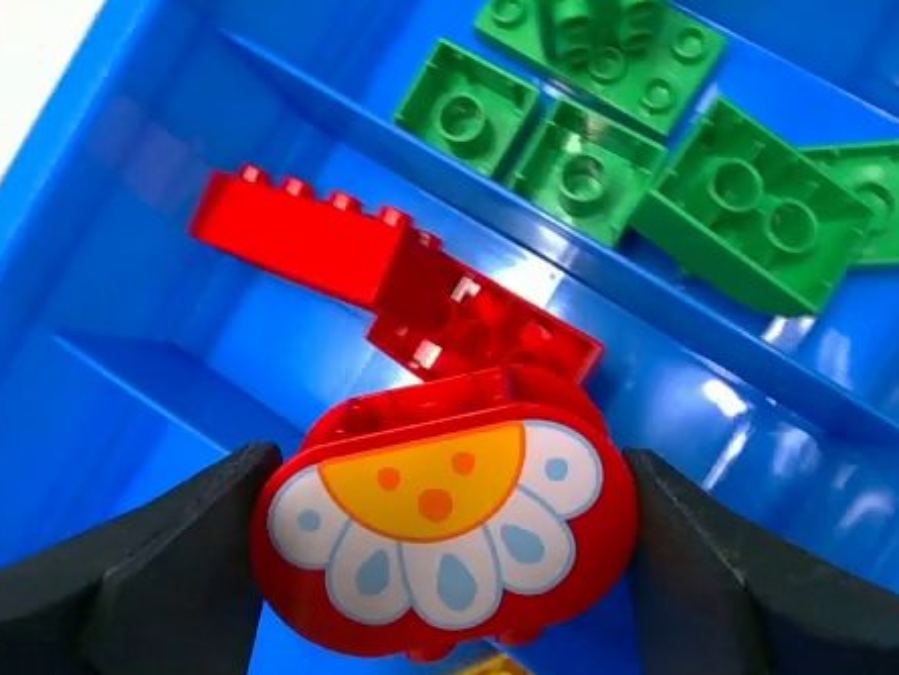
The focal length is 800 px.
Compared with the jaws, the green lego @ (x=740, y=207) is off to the right.
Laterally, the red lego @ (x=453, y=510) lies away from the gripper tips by 0.2 cm right.
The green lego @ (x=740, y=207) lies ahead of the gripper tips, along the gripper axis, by 6.7 cm.
